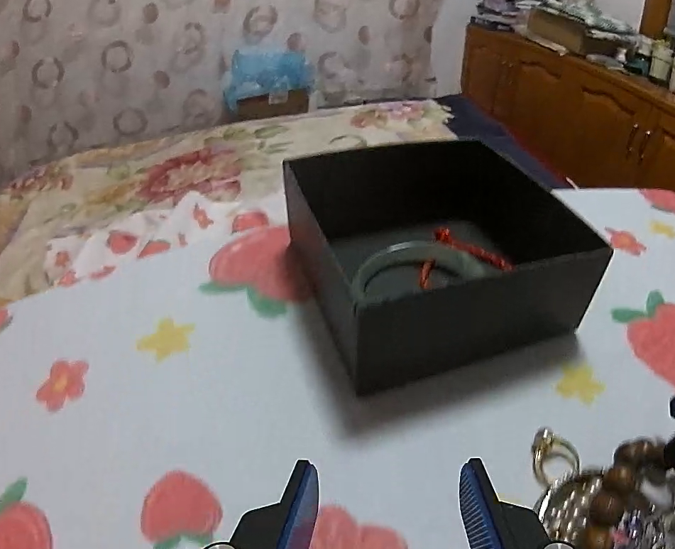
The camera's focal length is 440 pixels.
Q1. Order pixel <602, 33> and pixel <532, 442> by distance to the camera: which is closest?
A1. pixel <532, 442>

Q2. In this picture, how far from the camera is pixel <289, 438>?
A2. 17.1 centimeters

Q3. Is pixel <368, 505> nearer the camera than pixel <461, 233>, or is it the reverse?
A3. pixel <368, 505>

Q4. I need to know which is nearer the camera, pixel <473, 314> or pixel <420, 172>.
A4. pixel <473, 314>

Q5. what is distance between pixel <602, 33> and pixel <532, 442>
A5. 170.0 centimeters

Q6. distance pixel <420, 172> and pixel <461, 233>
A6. 4.9 centimeters

